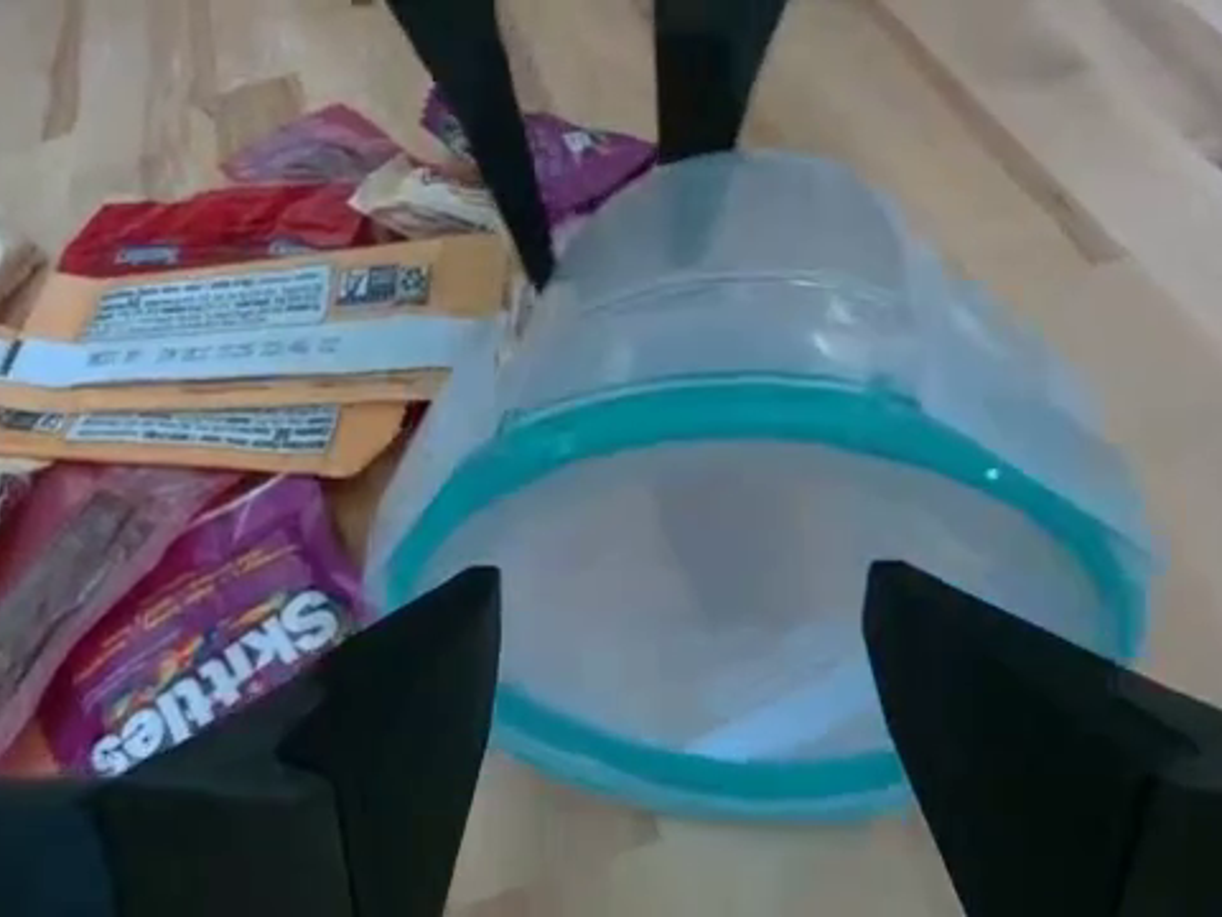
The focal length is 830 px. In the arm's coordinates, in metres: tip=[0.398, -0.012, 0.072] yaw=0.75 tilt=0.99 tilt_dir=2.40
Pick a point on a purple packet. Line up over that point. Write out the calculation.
Purple packet: at (240, 610)
Where the gripper would land: (698, 765)
Offset right in the picture ≈ -0.103 m
Offset up in the picture ≈ 0.033 m
Picture right, in the arm's axes = (cos(yaw), sin(yaw)) = (cos(0.75), sin(0.75)) = (0.732, 0.682)
Picture up, in the arm's axes = (-sin(yaw), cos(yaw)) = (-0.682, 0.732)
Move = offset right · picture right + offset up · picture up = -0.103 · (0.732, 0.682) + 0.033 · (-0.682, 0.732) = (-0.098, -0.046) m
Goal = tip + move = (0.398, -0.012) + (-0.098, -0.046) = (0.300, -0.058) m
Distance to move = √((-0.098)² + (-0.046)²) = 0.108 m
Lined up to begin with (within 0.02 m)? 0.108 ≥ 0.02, so no
